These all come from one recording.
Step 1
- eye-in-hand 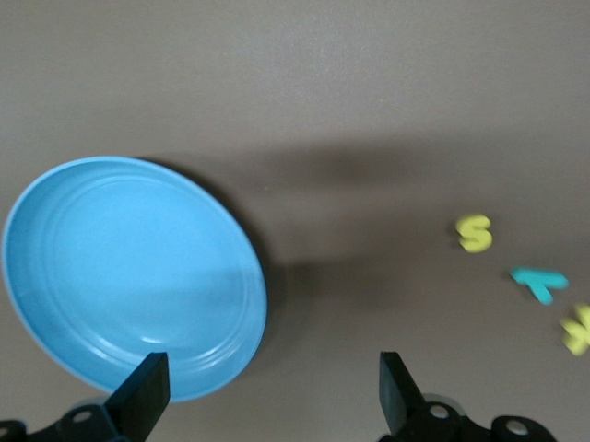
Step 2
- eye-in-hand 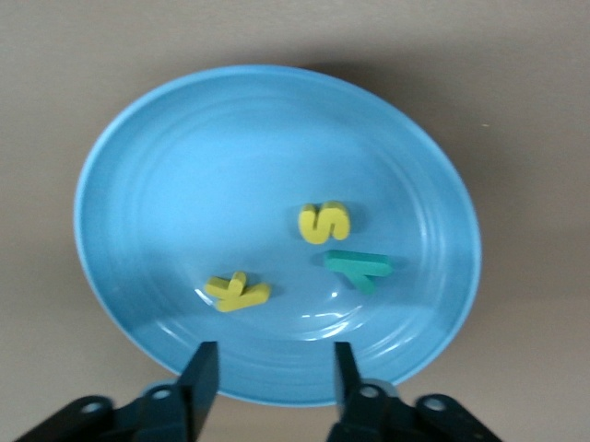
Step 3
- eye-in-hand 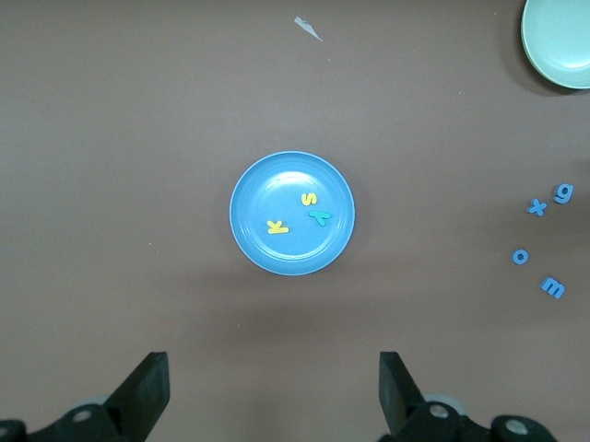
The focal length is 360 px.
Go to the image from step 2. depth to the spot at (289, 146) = 16cm
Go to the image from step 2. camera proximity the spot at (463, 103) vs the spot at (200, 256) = the spot at (463, 103)
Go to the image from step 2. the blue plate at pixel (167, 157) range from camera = 17cm
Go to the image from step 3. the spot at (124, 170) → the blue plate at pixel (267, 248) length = 27cm
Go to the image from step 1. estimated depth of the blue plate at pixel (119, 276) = 28cm
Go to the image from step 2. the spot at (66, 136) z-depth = 18cm
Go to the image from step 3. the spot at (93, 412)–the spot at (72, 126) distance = 60cm
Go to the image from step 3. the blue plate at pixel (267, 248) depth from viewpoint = 59cm
